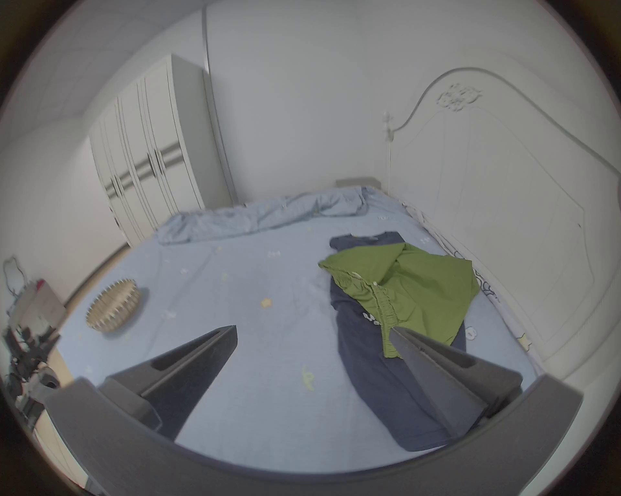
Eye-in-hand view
Figure out whether the spot at 319,187 or the spot at 304,234 is nearer the camera.
Answer: The spot at 304,234
In terms of distance from the camera, by what margin does the spot at 232,161 exceed the spot at 321,266?
Answer: About 1.062 m
Depth of the spot at 362,298 from the viewer?
Answer: About 0.373 m
